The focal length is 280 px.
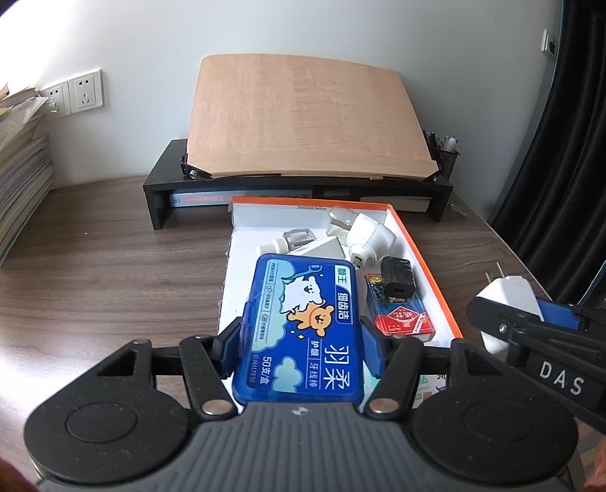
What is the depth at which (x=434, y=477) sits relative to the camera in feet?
0.12

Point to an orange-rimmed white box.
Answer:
(428, 265)

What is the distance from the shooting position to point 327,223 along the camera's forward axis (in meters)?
0.39

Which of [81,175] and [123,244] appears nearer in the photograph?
[123,244]

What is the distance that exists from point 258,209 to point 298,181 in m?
0.07

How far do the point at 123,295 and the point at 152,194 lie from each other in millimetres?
144

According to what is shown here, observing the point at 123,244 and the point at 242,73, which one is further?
the point at 242,73

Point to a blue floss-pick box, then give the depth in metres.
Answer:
(303, 329), 0.127 metres

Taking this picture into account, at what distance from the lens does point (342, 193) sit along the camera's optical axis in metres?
0.46

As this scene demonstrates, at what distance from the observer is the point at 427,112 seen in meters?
0.55

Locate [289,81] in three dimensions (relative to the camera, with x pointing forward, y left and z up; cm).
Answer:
(41.0, 2.0, 30.0)

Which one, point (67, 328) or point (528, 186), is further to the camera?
point (528, 186)

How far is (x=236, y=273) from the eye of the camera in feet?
1.08

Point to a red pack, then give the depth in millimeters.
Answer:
(402,316), 279 millimeters

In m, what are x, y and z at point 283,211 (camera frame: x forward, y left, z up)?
(0.386, 0.025, 0.064)

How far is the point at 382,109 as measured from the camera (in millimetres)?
432

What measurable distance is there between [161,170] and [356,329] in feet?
1.21

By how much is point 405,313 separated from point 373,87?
0.41 metres

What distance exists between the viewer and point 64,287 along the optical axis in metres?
0.28

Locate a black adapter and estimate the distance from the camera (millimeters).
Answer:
(396, 282), 288 millimeters

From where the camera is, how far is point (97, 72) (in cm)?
34.9
